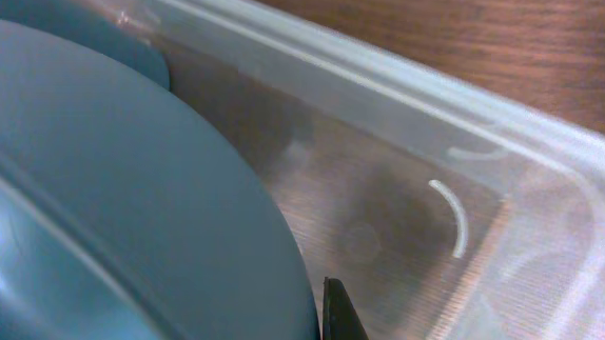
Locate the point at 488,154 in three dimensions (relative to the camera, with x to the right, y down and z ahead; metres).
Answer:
(0.089, -0.008, 0.162)

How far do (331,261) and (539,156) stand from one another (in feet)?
0.371

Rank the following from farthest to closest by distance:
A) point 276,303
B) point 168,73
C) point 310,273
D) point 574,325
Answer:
point 168,73, point 310,273, point 574,325, point 276,303

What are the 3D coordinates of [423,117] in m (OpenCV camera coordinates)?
(0.062, -0.027, 0.175)

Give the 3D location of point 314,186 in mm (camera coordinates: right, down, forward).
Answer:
(7, 10, 195)

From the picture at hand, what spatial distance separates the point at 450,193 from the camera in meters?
0.167

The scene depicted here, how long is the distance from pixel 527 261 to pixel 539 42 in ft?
0.336

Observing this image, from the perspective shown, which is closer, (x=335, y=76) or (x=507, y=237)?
(x=507, y=237)

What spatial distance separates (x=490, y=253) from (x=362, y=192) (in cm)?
6.8

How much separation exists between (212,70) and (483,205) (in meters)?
0.182

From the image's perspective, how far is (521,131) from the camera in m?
0.159

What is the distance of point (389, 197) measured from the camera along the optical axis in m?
0.179

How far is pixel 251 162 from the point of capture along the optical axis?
213 mm

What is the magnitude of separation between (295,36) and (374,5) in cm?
4.9

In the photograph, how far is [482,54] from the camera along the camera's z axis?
6.61 inches

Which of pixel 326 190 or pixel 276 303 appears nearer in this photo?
pixel 276 303

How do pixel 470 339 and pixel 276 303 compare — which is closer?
pixel 276 303

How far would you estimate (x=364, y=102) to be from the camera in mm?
188

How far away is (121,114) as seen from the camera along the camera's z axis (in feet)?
0.202

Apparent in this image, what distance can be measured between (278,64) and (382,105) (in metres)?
0.070

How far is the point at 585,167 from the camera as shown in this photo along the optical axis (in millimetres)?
148

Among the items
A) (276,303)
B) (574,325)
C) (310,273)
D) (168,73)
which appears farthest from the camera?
(168,73)

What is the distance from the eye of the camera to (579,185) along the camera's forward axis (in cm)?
14.9
